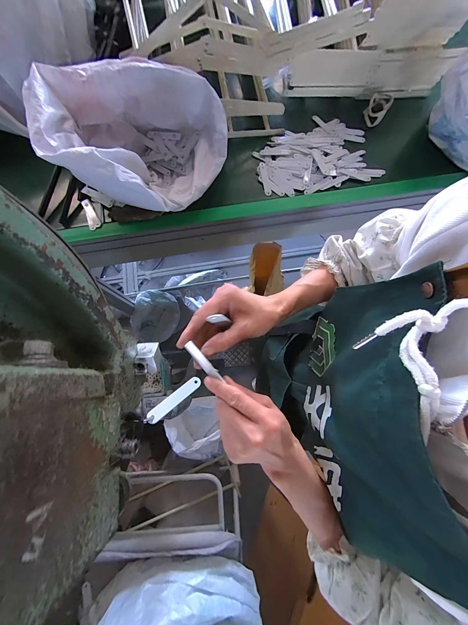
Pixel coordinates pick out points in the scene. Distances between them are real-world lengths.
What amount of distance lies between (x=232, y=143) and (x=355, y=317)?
2.362ft

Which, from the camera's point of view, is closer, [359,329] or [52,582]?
[52,582]

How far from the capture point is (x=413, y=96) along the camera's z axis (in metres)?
0.739

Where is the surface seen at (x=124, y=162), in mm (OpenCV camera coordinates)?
(-234, -320, 502)

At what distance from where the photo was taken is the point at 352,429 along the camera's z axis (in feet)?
0.708

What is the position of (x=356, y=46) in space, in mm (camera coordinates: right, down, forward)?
(316, -686, 605)

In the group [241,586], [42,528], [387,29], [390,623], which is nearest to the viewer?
[42,528]

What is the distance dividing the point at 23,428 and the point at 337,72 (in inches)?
39.32

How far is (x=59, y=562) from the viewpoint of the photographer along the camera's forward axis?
0.099 m

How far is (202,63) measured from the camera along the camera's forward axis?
625 millimetres

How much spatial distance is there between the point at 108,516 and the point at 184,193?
59.5cm

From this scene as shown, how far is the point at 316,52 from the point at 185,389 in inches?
34.74

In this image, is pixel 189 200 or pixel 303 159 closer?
pixel 189 200

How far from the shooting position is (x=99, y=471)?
5.21 inches

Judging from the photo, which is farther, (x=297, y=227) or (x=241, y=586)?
(x=297, y=227)

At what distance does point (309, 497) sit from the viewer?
10.29 inches

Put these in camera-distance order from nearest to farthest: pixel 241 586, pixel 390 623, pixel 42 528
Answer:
1. pixel 42 528
2. pixel 390 623
3. pixel 241 586

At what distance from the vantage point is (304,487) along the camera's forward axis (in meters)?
0.263

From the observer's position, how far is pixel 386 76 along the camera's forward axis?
678 mm

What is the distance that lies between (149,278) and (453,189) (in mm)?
1334

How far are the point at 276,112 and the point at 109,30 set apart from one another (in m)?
0.526

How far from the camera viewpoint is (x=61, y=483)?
0.104m

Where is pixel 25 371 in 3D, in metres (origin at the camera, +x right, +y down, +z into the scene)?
(-0.085, 0.024, 0.096)
